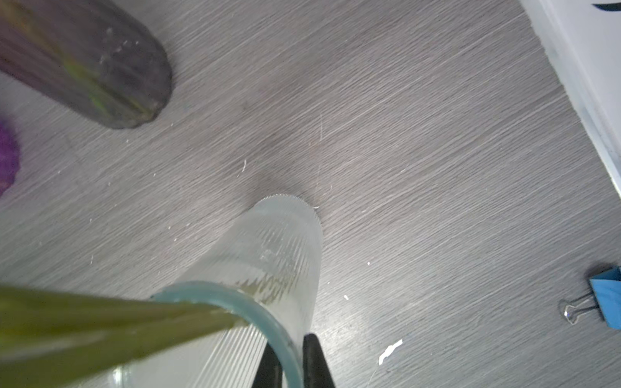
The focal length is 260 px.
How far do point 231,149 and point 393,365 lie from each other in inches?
11.22

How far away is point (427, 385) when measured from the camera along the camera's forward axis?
0.938 ft

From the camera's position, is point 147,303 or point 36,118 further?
point 36,118

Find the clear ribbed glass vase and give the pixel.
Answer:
[271,246]

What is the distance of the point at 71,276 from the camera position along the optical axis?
27.7cm

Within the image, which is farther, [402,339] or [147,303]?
[402,339]

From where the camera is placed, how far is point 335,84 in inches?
11.08

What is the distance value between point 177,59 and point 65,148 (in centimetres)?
15.8

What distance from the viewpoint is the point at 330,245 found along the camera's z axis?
283 mm

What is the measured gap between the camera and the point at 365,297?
0.932ft

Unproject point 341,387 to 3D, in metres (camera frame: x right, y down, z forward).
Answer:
(0.034, 0.202, 0.284)

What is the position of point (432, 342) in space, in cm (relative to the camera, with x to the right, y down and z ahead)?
(13.3, 15.2, 28.6)

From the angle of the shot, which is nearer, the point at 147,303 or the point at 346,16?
the point at 147,303

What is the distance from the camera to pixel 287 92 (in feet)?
0.919

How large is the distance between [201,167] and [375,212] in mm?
196

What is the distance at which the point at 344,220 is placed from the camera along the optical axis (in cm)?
28.3

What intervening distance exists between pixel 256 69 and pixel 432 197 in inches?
9.06

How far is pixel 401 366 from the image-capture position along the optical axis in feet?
0.936
